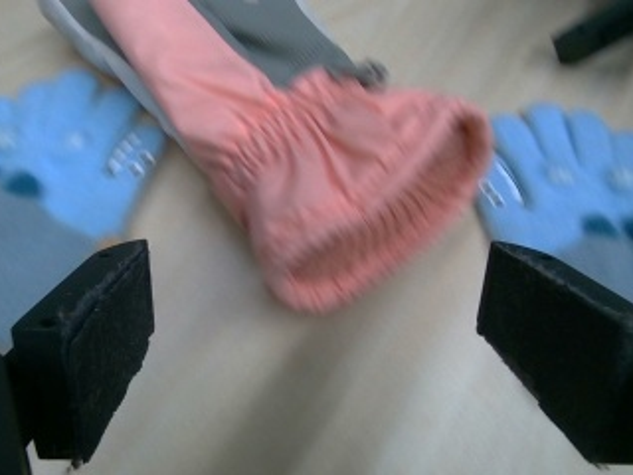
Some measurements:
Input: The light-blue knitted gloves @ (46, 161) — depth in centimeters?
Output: 17.0
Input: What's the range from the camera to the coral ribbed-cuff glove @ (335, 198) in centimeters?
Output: 12.7
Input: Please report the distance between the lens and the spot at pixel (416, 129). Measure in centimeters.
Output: 13.6
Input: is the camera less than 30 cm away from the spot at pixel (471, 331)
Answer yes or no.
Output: yes
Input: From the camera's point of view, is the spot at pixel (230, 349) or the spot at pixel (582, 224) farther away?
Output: spot at pixel (582, 224)
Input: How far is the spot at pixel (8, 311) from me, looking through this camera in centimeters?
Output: 13.3
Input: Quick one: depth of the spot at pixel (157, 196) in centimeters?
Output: 17.8
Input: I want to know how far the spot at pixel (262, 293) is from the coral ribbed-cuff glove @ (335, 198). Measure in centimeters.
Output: 5.6
